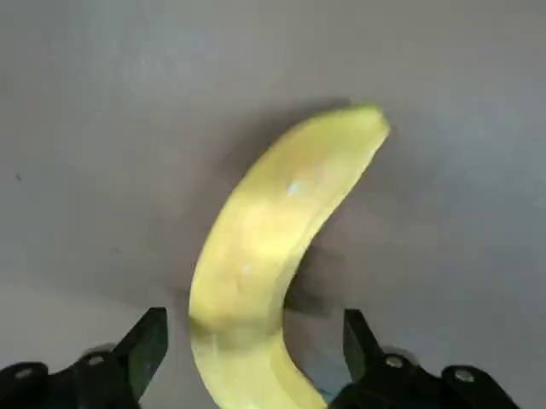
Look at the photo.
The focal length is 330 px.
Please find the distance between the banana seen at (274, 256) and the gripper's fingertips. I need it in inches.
Distance is 1.8 in.
